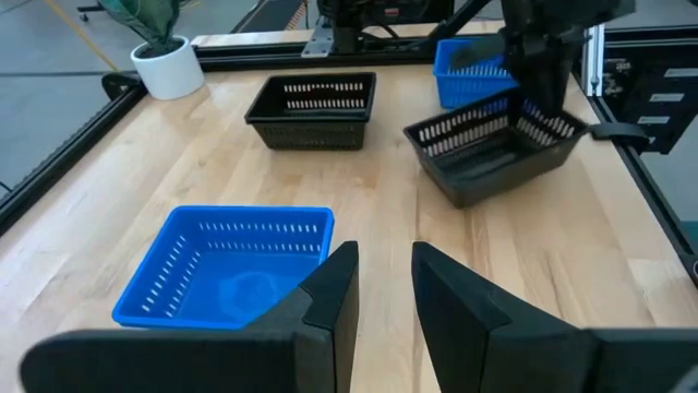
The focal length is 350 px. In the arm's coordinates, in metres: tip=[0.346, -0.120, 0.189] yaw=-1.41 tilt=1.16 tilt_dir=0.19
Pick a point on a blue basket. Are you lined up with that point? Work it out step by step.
Blue basket: pixel (233, 254)
Where the gripper would land if it went straight down: below the picture
Offset right in the picture ≈ -0.143 m
Offset up in the picture ≈ 0.155 m
Picture right, in the arm's axes = (cos(yaw), sin(yaw)) = (cos(-1.41), sin(-1.41)) = (0.160, -0.987)
Picture up, in the arm's axes = (-sin(yaw), cos(yaw)) = (0.987, 0.160)
Move = offset right × picture right + offset up × picture up = -0.143 × (0.160, -0.987) + 0.155 × (0.987, 0.160) = (0.130, 0.166) m
Target = tip + move = (0.346, -0.120) + (0.130, 0.166) = (0.476, 0.046) m
Length of the move = √(0.130² + 0.166²) = 0.211 m
Lined up (within 0.02 m)? 0.211 ≥ 0.02, so no
